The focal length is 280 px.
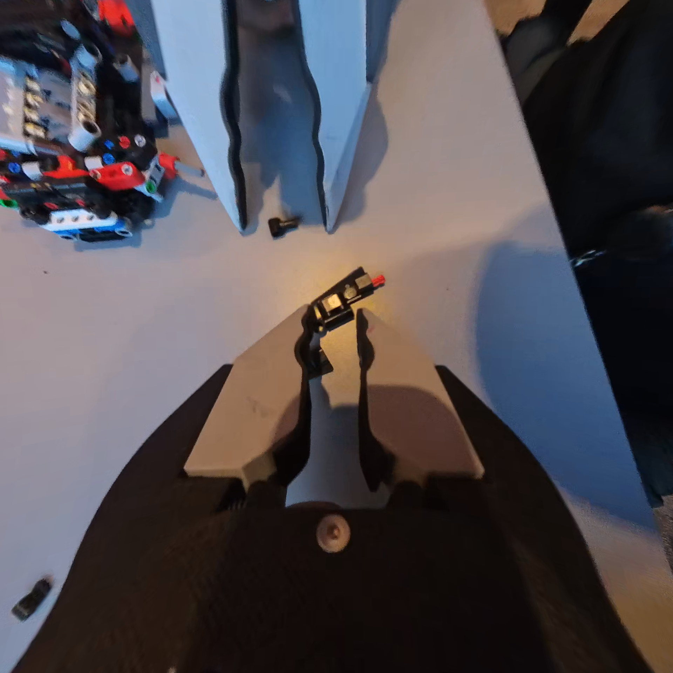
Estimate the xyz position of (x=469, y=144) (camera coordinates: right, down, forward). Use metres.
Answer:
(0.078, -0.112, 0.165)

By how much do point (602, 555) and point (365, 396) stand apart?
162mm

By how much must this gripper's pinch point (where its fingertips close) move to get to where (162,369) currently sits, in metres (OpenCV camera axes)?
(-0.096, 0.034, 0.004)

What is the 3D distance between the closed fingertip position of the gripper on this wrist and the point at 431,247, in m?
0.065

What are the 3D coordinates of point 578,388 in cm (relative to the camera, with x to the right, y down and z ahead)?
(12.7, 2.7, 14.8)

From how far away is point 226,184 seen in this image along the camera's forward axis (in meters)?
0.137

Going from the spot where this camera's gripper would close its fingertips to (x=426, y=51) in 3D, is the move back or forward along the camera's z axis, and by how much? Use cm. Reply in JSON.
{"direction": "forward", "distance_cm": 2.0}

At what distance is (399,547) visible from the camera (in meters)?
0.048

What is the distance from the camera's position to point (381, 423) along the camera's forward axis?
0.244 ft

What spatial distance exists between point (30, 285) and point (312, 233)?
166 millimetres

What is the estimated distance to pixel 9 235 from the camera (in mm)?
167

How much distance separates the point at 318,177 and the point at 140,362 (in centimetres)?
13.8

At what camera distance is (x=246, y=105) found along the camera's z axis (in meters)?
0.172

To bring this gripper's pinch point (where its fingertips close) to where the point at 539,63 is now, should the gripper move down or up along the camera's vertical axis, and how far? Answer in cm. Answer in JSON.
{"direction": "up", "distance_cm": 23.0}

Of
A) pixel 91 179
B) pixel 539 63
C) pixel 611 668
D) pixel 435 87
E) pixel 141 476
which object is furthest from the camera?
pixel 539 63

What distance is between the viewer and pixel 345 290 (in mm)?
154

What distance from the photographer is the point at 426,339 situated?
15.4cm

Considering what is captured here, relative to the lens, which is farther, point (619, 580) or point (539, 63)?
point (539, 63)

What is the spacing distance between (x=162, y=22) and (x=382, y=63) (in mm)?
127

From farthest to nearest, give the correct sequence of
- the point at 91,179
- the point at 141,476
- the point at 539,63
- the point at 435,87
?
the point at 539,63, the point at 435,87, the point at 91,179, the point at 141,476

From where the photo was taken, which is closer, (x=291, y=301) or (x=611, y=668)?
(x=611, y=668)

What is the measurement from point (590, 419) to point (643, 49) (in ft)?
0.612

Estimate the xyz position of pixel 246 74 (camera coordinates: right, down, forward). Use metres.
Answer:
(-0.056, -0.162, 0.174)

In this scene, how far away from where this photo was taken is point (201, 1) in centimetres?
9.9

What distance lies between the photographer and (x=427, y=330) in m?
0.154

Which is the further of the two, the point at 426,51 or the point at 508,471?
the point at 426,51

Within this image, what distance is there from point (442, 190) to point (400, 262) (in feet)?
0.162
